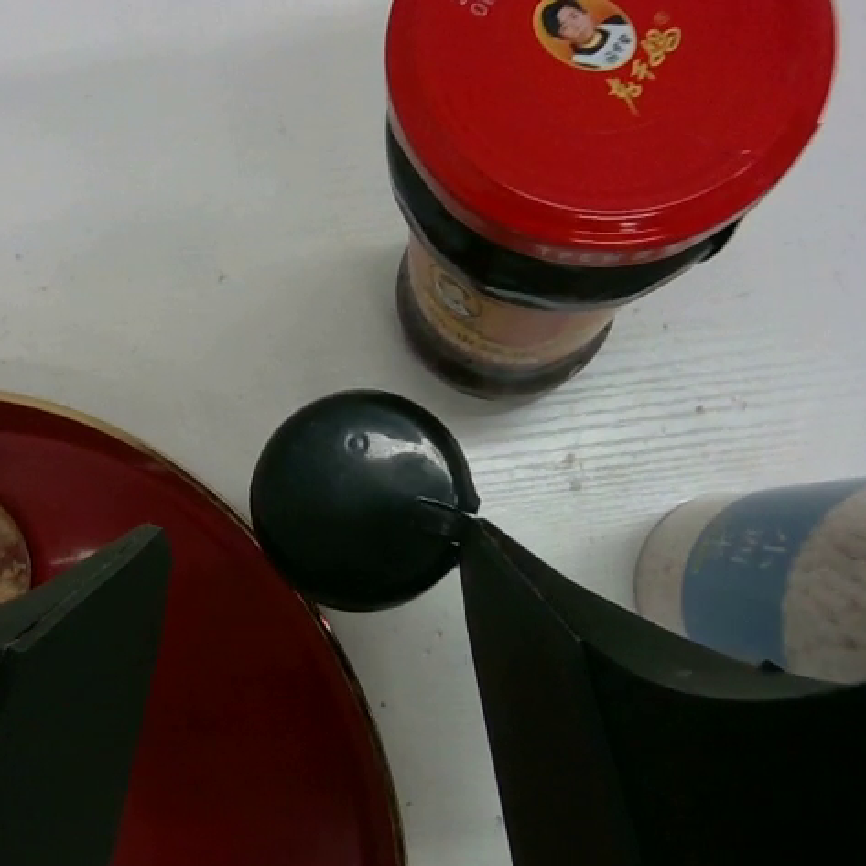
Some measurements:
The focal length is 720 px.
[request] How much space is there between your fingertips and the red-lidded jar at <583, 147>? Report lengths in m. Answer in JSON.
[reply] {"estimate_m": 0.087}
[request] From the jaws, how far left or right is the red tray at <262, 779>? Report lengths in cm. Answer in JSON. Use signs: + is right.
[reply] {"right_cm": -1.8}
